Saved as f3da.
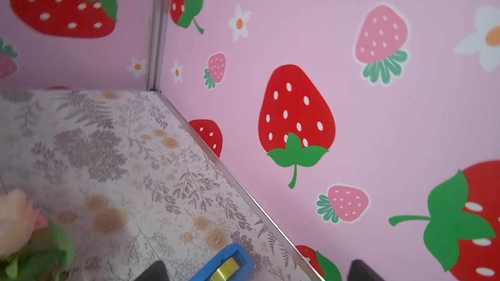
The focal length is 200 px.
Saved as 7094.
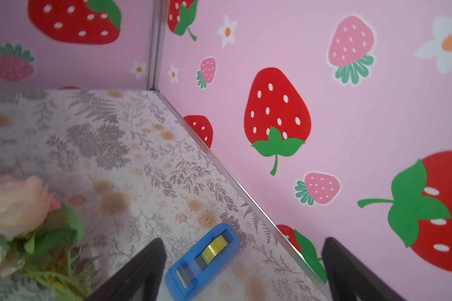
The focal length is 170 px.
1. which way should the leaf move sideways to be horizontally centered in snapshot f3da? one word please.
left
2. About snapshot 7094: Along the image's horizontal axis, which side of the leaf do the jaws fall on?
left
